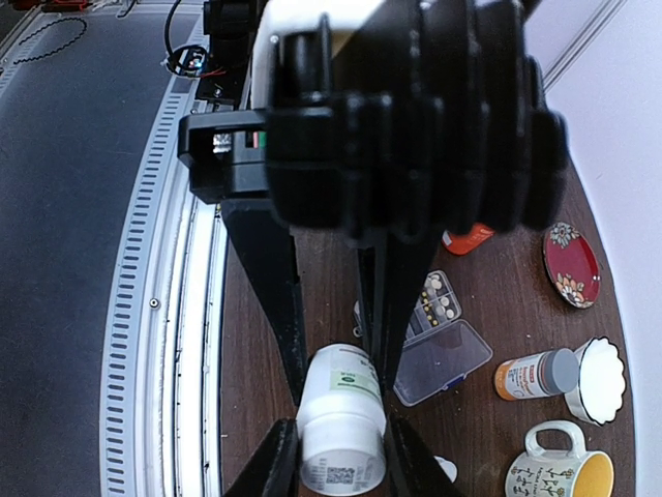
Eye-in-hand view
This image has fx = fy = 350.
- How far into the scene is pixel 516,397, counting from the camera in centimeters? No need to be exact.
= 37
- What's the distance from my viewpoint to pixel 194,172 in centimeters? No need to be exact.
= 11
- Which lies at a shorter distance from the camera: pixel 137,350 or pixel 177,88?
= pixel 137,350
